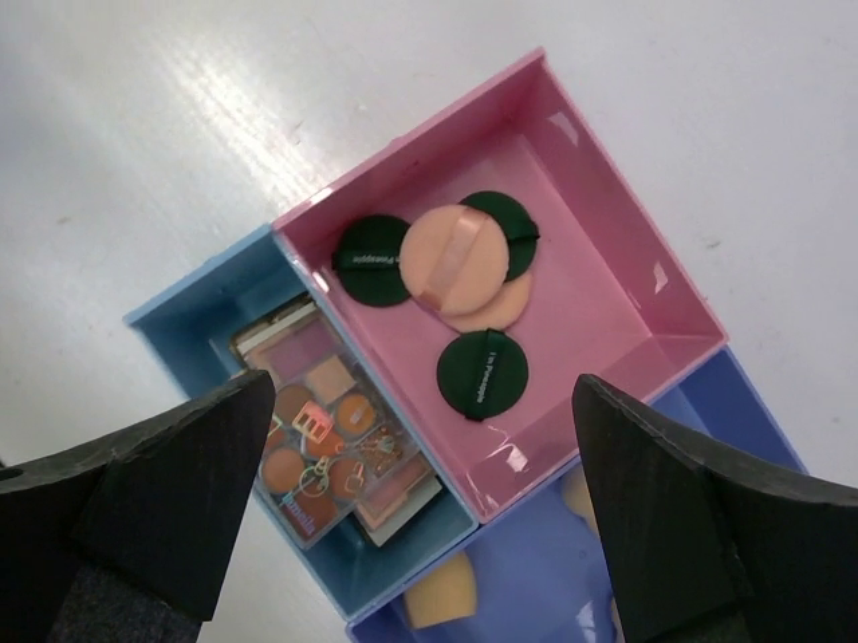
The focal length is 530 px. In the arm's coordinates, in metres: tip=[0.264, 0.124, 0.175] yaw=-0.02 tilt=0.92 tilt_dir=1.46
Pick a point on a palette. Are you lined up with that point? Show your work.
Palette: pixel (335, 442)
Spot straight below the gripper: (399, 362)
Offset right in the image ≈ -0.031 m
Offset up in the image ≈ -0.034 m
Image right, in the arm's axes = (cos(yaw), sin(yaw)) = (cos(-0.02), sin(-0.02)) = (1.000, -0.020)
Image up, in the arm's axes = (-sin(yaw), cos(yaw)) = (0.020, 1.000)
Move = offset right × image right + offset up × image up = -0.031 × (1.000, -0.020) + (-0.034) × (0.020, 1.000) = (-0.032, -0.033) m
New position = tip + move = (0.264, 0.124) + (-0.032, -0.033) = (0.232, 0.091) m
Distance to move = √((-0.032)² + (-0.033)²) = 0.046 m
Lined up (within 0.02 m)? 0.046 ≥ 0.02, so no
